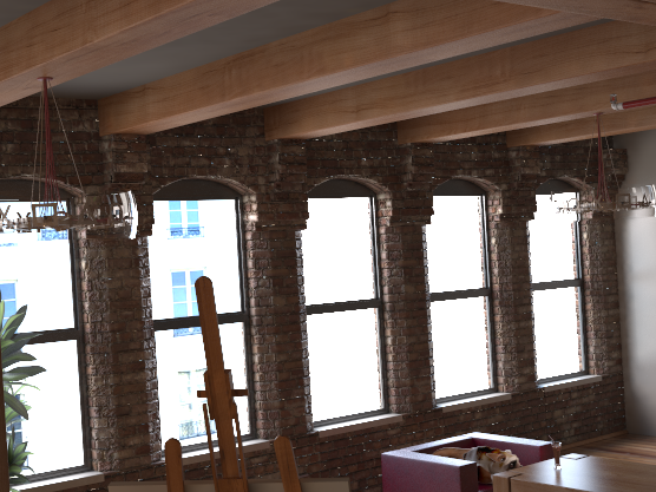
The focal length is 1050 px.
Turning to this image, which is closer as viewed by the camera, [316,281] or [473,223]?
[316,281]

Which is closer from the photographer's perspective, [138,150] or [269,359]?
[138,150]

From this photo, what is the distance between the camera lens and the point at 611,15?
4.27 m

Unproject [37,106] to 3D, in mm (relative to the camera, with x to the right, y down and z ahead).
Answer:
(-2028, -970, 7348)

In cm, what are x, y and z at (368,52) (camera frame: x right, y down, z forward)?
(21, -98, 529)

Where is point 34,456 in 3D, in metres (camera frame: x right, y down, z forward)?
(-2.08, 1.49, 7.44)

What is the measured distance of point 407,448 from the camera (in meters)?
8.24

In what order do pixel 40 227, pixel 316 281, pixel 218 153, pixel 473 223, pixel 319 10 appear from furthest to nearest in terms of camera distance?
pixel 473 223 → pixel 316 281 → pixel 218 153 → pixel 319 10 → pixel 40 227

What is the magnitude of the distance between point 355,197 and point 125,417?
9.76 ft

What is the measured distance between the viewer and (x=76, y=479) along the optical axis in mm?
7438

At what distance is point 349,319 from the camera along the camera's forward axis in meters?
9.30

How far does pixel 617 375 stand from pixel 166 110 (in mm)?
6639

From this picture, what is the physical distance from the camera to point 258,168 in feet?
27.9

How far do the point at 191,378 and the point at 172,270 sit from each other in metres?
0.86

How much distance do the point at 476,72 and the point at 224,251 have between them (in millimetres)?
2816

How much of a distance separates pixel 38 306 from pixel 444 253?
4120 mm

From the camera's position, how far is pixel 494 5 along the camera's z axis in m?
4.62

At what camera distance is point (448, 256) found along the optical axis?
10.1 metres

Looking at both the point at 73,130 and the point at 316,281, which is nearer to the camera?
the point at 73,130

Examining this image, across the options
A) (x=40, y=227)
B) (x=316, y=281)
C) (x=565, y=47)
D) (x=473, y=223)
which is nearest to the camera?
(x=40, y=227)

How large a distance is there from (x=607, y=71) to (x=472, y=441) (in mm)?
3700

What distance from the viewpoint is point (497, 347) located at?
10.4m

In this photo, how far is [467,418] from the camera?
9.92 metres
